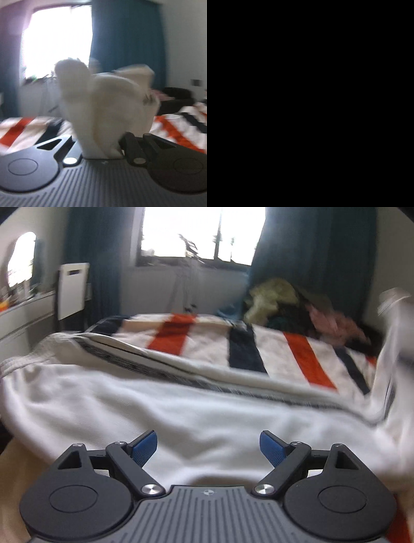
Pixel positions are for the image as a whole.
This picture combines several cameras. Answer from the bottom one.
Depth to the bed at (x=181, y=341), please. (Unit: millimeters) 516 mm
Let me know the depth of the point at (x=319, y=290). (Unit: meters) 1.492 m
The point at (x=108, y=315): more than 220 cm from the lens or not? Nope
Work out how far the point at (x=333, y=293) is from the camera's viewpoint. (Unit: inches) 59.0 in
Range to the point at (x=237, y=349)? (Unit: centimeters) 54.1 cm
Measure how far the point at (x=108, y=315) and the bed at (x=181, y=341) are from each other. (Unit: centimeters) 150.7 cm
